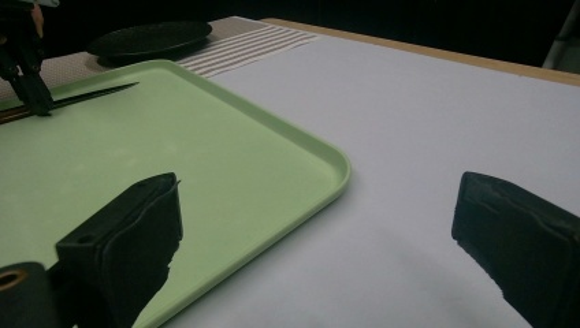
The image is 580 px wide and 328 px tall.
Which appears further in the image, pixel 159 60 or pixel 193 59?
pixel 193 59

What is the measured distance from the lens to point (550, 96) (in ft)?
0.985

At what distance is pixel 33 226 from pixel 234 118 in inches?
6.84

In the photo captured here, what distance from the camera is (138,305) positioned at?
0.066 m

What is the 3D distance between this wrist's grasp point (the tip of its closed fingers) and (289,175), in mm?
107

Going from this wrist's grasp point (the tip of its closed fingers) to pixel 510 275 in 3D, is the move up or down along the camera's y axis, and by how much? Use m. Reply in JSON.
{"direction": "down", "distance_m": 0.019}

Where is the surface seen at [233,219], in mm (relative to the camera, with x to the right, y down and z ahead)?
(-35, 35, 188)

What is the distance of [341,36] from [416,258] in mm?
443

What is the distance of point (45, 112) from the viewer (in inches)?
12.80

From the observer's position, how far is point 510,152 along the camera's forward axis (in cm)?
23.1

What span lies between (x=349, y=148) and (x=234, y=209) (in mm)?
108

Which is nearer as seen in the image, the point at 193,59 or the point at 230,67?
the point at 230,67

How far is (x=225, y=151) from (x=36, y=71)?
0.814ft

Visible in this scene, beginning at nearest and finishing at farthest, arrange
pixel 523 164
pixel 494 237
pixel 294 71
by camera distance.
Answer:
pixel 494 237
pixel 523 164
pixel 294 71

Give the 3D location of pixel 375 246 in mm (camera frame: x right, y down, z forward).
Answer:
(49, 47, 169)

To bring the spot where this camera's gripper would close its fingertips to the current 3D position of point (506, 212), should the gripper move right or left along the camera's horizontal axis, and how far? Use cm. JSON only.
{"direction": "right", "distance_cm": 4.5}

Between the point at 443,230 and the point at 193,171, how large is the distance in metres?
0.178

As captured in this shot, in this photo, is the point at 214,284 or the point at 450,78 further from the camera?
the point at 450,78

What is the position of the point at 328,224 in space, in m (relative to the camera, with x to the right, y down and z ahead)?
(0.025, 0.037, 0.183)

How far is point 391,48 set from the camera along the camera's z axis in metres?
0.444

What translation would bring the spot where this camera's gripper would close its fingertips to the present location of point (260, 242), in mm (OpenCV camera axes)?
(-24, 34, 49)

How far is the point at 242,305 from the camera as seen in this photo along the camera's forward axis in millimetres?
145

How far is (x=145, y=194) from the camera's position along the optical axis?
72 millimetres

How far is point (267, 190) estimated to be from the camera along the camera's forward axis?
0.208 meters

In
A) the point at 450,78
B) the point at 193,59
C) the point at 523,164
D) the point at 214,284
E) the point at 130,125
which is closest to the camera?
the point at 214,284

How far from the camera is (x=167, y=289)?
153 mm

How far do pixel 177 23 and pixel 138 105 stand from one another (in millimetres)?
333
